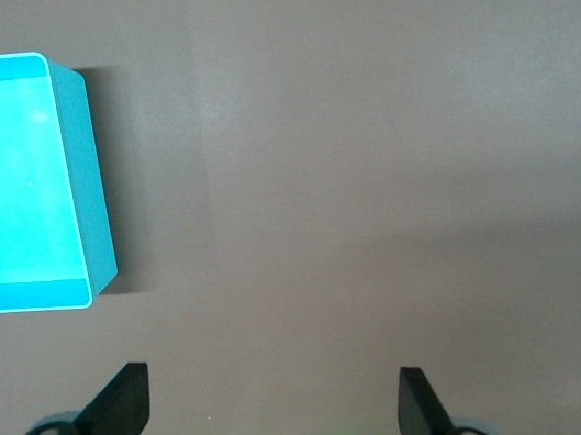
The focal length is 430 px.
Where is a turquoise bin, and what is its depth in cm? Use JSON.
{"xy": [28, 225], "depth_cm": 64.8}
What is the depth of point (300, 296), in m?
0.66
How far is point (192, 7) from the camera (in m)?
0.57
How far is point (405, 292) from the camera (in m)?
0.66
